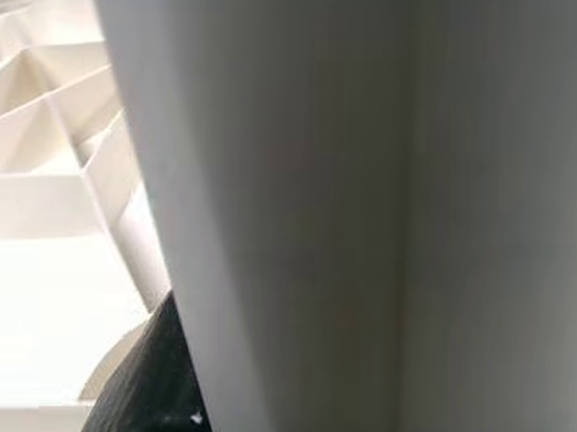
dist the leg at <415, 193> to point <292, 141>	0.011 m.
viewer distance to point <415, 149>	0.048 m.
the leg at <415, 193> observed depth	0.049 m.
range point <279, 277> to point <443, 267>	0.015 m.
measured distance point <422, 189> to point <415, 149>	0.004 m.
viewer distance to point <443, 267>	0.053 m.
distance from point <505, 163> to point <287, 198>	0.019 m.
